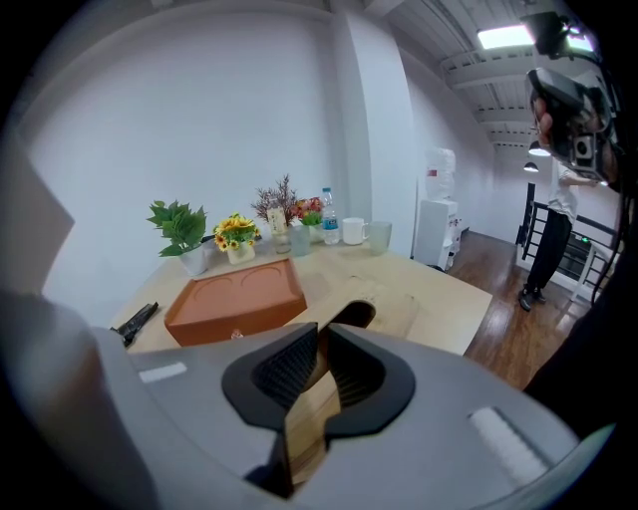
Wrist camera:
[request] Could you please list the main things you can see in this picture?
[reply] There are potted plants and flowers, a brown box-like object, a bottle, a white mug, cups, a water dispenser, a person and a gripper.
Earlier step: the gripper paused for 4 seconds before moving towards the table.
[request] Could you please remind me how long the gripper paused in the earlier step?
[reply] 4 seconds
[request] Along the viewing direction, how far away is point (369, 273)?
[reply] 0.397 meters
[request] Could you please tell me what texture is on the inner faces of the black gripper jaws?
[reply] A ridged, grid-like texture
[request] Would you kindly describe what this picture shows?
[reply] A gripper reaches towards a light-coloured table holding various objects by a white wall, while a person stands in the room on the right.
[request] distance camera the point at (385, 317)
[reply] 0.159 meters
